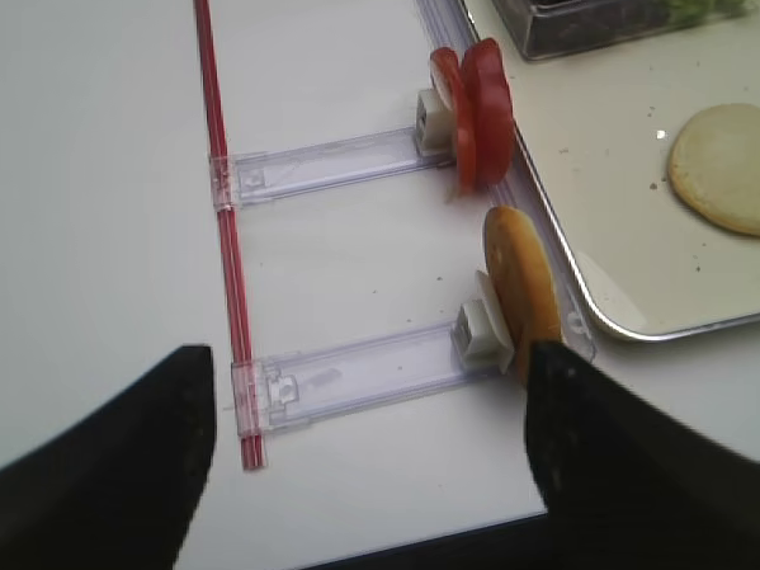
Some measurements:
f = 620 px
<question>How far does the tray seen at x=662, y=276 lie from the point of view of this shot? Answer in inches. Digits only.</question>
<answer>13.8</answer>
<question>what sideways move puts the gripper in line with the tray seen at x=662, y=276? Answer in inches. Digits only. Use signs: + is right.</question>
<answer>6.6</answer>
